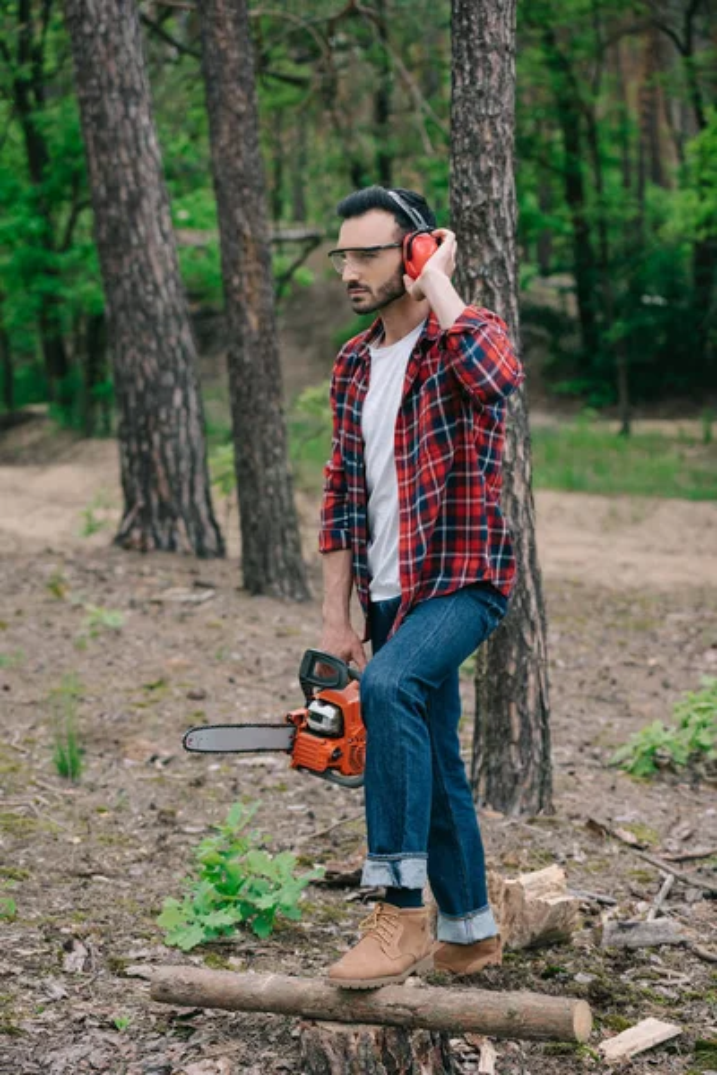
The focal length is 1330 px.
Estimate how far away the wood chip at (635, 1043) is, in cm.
402.7
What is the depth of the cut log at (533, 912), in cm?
463.3
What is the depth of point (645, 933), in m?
4.84
